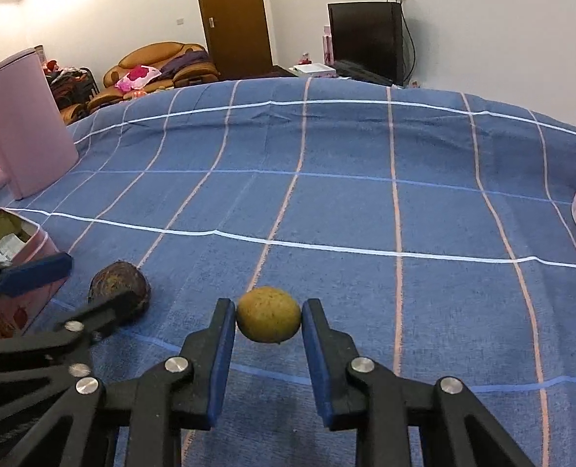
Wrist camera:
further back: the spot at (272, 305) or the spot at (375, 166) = the spot at (375, 166)
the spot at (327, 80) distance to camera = 30.3 cm
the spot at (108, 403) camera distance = 5.9 cm
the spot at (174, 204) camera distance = 25.4 cm
